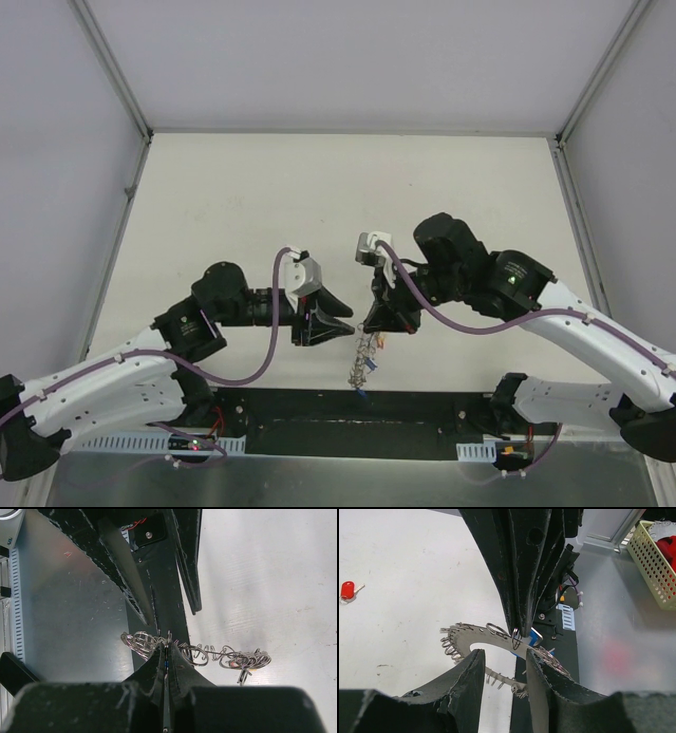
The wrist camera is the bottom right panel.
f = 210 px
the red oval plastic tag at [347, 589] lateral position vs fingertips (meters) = 0.32 left
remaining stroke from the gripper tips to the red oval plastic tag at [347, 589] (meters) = 0.24
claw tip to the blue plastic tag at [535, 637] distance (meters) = 0.04
